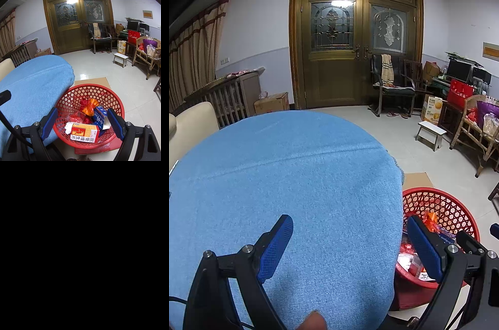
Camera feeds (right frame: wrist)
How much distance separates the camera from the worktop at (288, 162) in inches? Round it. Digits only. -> 14
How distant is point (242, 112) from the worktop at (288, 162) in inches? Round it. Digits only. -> 77
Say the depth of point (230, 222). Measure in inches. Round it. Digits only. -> 9
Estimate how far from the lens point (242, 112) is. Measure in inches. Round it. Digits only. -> 69
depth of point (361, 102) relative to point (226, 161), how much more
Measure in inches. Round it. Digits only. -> 87
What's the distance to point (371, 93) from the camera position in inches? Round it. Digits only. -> 98
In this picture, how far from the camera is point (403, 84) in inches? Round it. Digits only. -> 87
